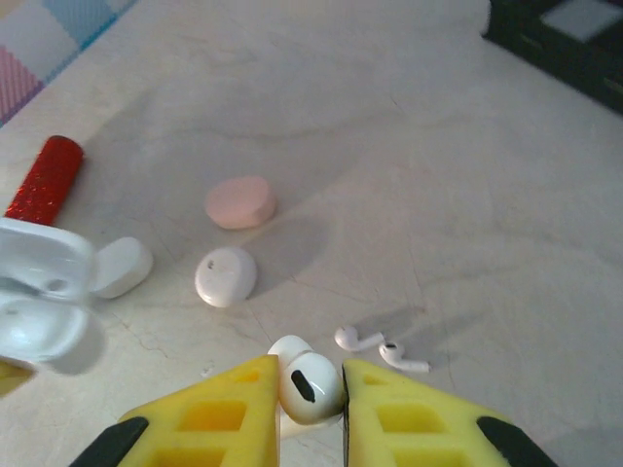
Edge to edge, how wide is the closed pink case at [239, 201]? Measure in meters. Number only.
0.061

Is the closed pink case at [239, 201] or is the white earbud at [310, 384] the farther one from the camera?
closed pink case

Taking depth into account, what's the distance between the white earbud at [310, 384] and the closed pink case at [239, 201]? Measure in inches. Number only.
9.8

